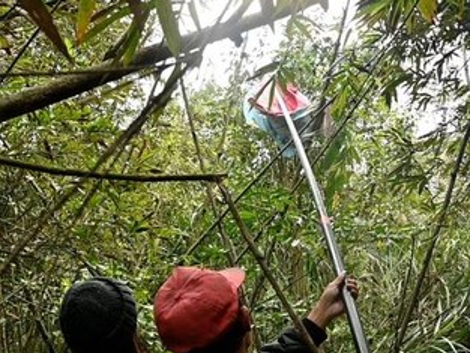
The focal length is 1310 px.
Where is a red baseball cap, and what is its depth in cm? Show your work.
Location: (197, 307)
Opposite edges: (161, 340), (239, 268)
Size in pixels = √((239 - 161)² + (340 - 268)²) = 106 px
Physical size ≈ 23.5 cm
Depth = focal length × physical size / size in pixels = 1310 × 23.5 / 106 = 290.4 cm
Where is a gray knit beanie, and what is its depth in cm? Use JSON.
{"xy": [98, 319], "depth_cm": 327.4}
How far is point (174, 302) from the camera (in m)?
2.92
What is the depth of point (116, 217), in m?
4.42
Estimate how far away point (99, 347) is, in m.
3.31
